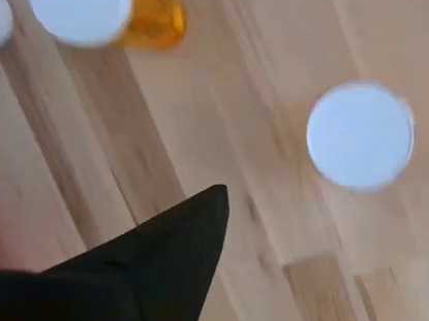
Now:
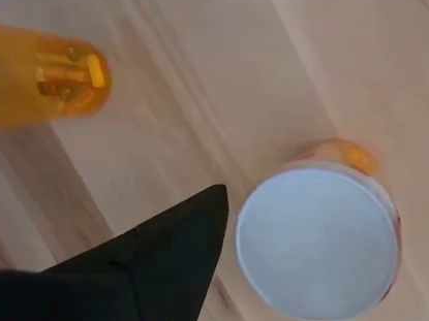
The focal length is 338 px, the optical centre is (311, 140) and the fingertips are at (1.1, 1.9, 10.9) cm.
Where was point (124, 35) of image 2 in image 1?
out of view
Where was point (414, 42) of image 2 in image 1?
[425, 27]
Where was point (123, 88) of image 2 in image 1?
[197, 33]
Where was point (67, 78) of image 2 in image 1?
[156, 20]
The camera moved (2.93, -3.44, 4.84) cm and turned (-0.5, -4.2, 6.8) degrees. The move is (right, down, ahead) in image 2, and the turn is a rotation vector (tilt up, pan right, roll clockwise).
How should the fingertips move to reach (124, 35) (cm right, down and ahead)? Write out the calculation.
In image 1: out of view, so can't triangulate
Depth by eye ≈ 16.0 cm
Right of the camera ≈ -9.0 cm
Down from the camera ≈ -5.0 cm
From the fingertips = (right, down, depth) - fingertips = (-9.0, -5.0, 16.0) - (1.1, 1.9, 10.9) = (-10.1, -6.9, 5.1) cm
Between the fingers? no
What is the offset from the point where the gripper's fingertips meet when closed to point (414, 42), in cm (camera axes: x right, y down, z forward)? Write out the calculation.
In image 1: (425, 27)
Lens distortion: small
Corrected for the turn = (425, 27) rotated by (0.5, 4.2, -6.8) degrees = (439, 6)
Disparity in y = 6 - 42 = -36 px
Pixels from centre = 6 - 140 = -134 px
Depth = (focal length × move down - pixels from centre × move ahead) / disparity = (338 × (-3.44) - (-134) × 4.84) / (-36) = (-1162.72 - (-648.56)) / (-36) = -514.16 / (-36) = 14.3 cm
Right of the camera = (x - centre x) × depth / focal length = (414 - 311) × 14.3 / 338 = 4.4 cm
Down from the camera = (y - centre y) × depth / focal length = (42 - 140) × 14.3 / 338 = -4.1 cm
From the fingertips = (right, down, depth) - fingertips = (4.4, -4.1, 14.3) - (1.1, 1.9, 10.9) = (3.3, -6.0, 3.4) cm
Between the fingers? no
